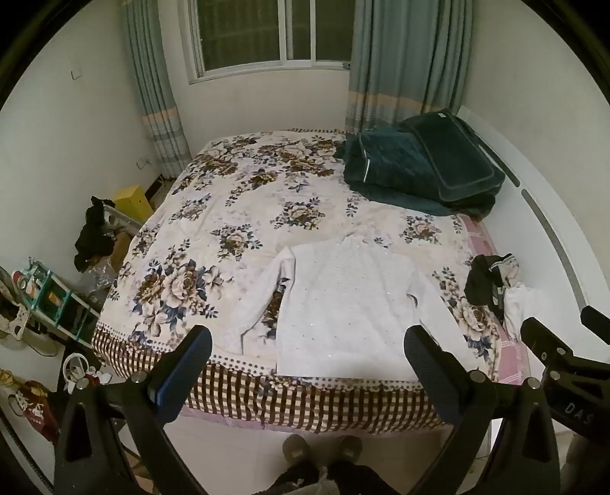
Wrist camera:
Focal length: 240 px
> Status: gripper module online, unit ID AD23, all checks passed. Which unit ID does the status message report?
AD23
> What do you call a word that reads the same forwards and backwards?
A palindrome
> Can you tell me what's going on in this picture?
A white long-sleeved top is laid out on a bed with a flowered cover in a bedroom, with dark gripper arms reaching in from the bottom of the view.
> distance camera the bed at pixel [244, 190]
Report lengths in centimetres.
110.9
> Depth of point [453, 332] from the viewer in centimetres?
66.1
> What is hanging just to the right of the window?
It is a blue-green curtain.
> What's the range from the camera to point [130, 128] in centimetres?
144.9
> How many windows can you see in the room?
One window
